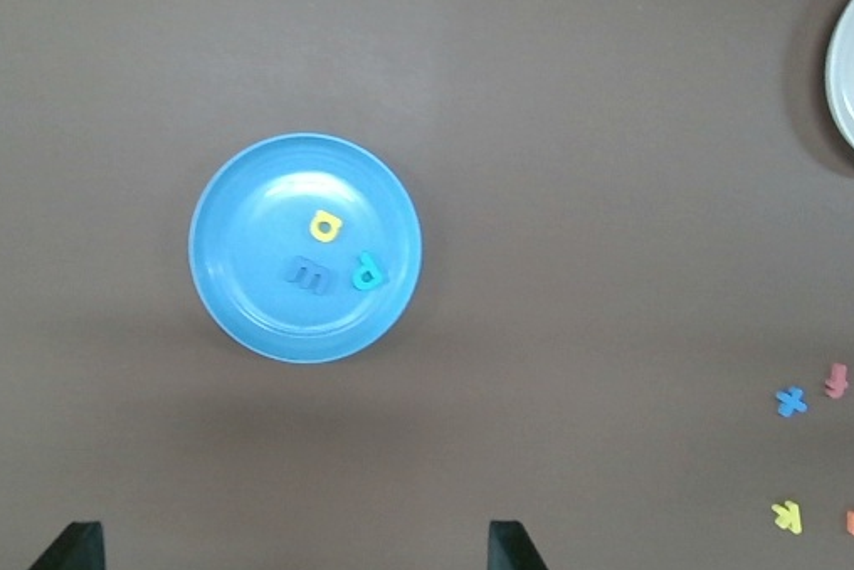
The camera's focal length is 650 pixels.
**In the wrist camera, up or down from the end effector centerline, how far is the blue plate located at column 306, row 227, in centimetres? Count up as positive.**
8.0

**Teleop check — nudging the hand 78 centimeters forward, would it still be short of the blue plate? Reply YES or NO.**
NO

